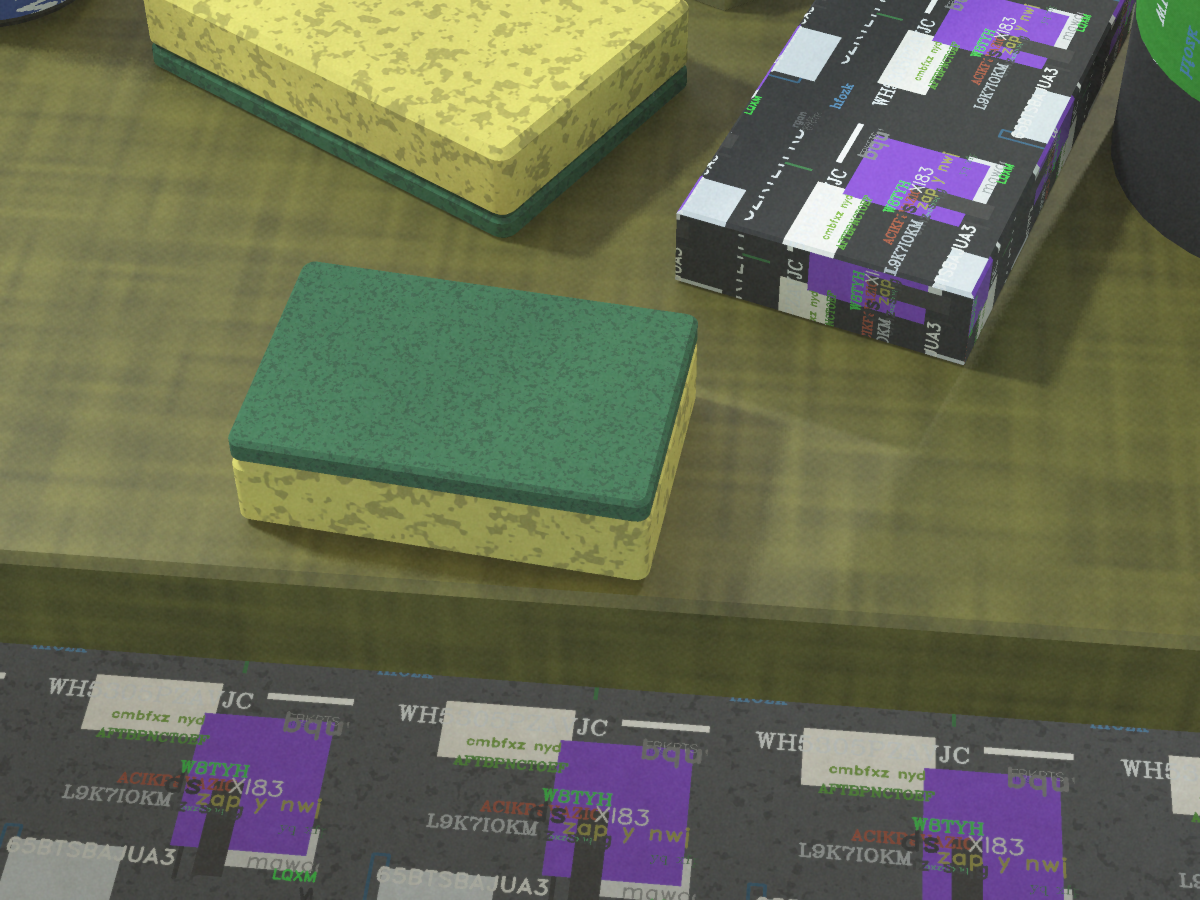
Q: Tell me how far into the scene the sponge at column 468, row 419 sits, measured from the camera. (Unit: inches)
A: 19.3 inches
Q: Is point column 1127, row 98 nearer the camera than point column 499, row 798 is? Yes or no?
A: yes
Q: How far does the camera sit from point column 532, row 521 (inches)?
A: 19.1 inches
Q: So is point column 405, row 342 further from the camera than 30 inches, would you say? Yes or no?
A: no
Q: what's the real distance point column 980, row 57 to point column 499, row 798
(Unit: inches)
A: 32.2 inches
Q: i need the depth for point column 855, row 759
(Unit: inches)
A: 53.0 inches
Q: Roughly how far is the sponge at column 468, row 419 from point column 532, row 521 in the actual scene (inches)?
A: 1.0 inches
